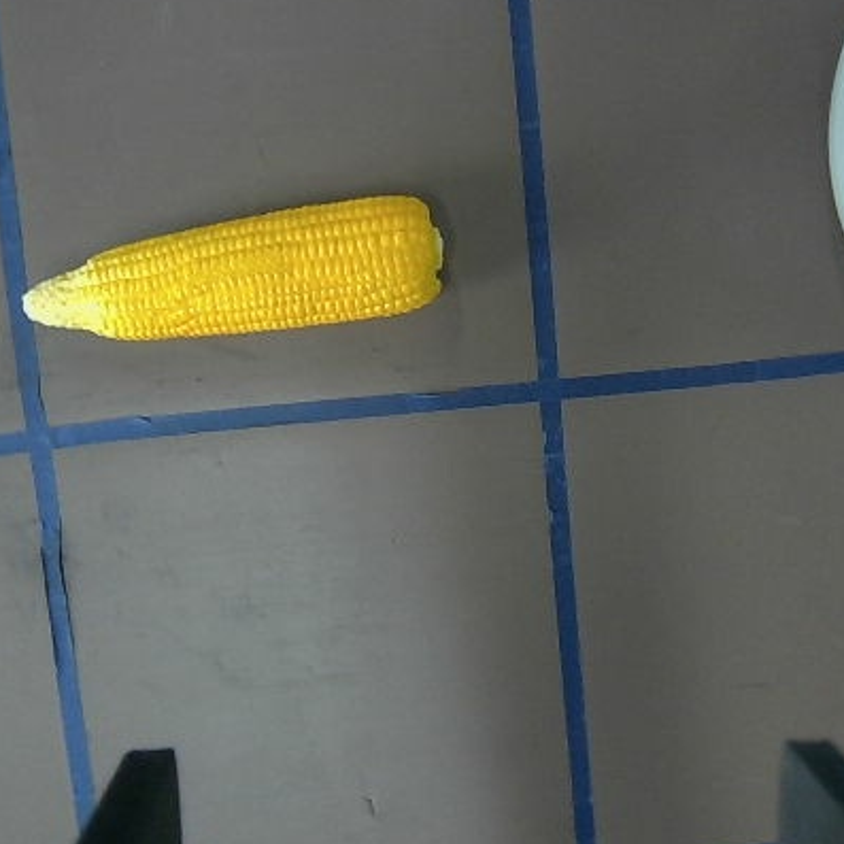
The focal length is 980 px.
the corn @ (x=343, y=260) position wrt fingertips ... left: 0.03 m, up: 0.09 m, forward: 0.26 m
